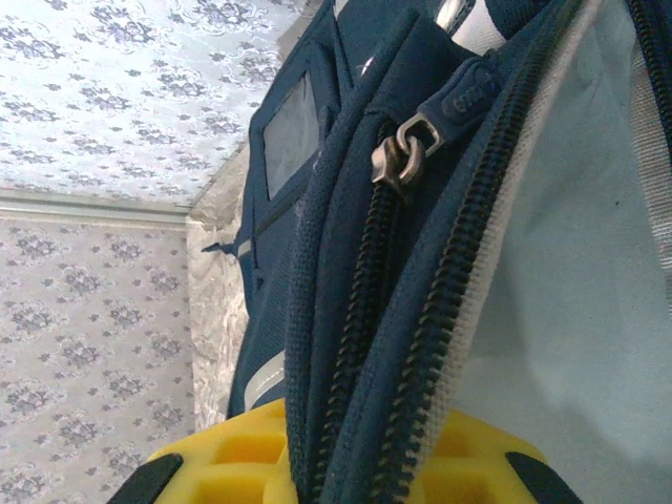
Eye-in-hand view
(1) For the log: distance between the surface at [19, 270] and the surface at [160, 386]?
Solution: about 28.4 cm
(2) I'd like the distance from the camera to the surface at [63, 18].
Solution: about 33.5 cm
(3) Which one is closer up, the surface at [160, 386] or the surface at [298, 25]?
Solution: the surface at [298, 25]
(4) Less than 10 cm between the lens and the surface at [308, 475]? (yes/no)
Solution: yes
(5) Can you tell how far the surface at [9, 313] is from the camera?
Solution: about 60.4 cm
